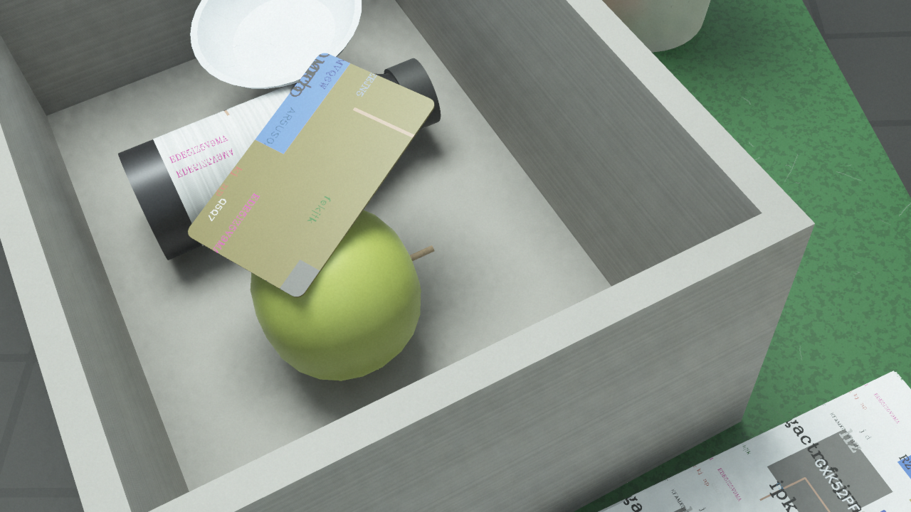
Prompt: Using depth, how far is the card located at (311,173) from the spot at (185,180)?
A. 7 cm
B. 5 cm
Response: A.

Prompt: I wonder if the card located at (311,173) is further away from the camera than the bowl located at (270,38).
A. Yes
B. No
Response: B.

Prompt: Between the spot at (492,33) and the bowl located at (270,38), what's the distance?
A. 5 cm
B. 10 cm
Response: B.

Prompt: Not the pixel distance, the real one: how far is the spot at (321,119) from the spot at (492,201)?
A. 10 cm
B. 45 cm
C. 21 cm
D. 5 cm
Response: A.

